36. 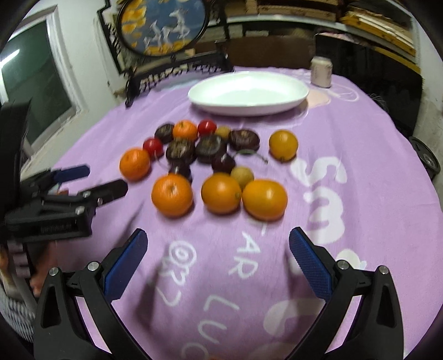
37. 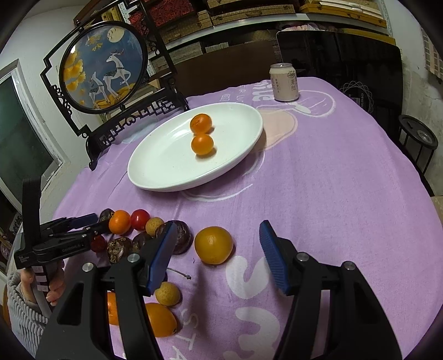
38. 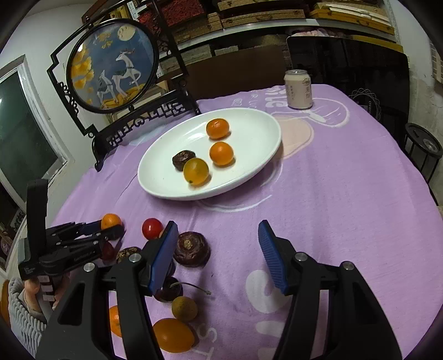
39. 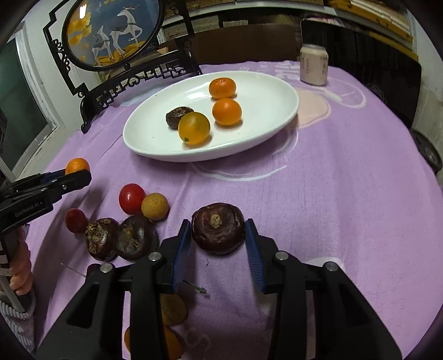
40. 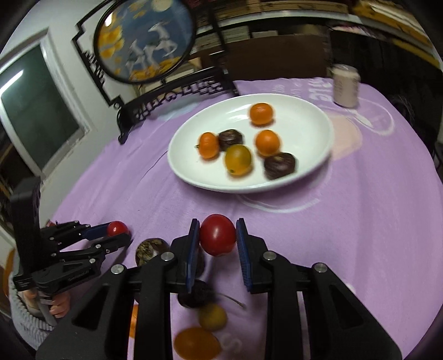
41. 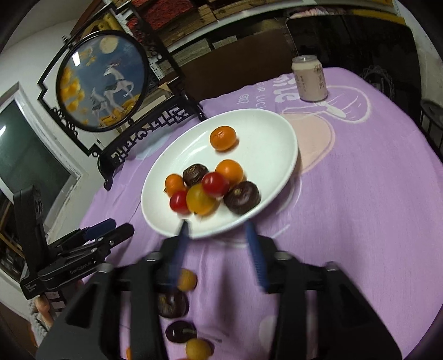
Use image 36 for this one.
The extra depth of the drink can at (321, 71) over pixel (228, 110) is 8.0 cm.
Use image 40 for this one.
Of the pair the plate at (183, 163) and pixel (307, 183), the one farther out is the plate at (183, 163).
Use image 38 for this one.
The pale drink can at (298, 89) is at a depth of 31.0 cm.
